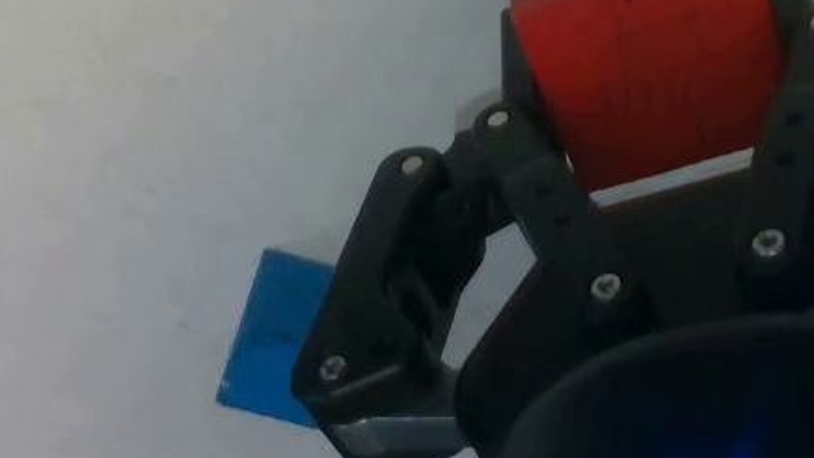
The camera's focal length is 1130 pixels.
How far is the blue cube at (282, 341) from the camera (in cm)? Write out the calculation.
Actual size ≈ 6.9 cm
Edge pixels: (264, 416), (303, 257)
Size in the image = √((303 − 264)² + (416 − 257)²) = 164 px
Distance = focal length × actual size / size in the image = 1130 × 6.9 / 164 = 47.5 cm
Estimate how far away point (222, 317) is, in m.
0.521
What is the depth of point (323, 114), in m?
0.448
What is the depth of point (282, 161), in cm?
46.3
